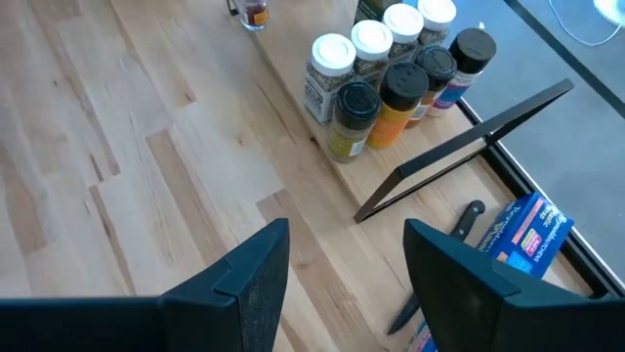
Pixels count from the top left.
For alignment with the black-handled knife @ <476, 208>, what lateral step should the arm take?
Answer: right: 20.1 cm
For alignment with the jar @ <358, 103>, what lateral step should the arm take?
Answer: right: 2.7 cm
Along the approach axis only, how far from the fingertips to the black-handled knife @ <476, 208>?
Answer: around 28.8 cm
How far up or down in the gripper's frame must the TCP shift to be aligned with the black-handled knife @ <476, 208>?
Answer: down: 13.4 cm
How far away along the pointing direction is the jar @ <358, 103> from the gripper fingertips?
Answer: around 21.1 cm
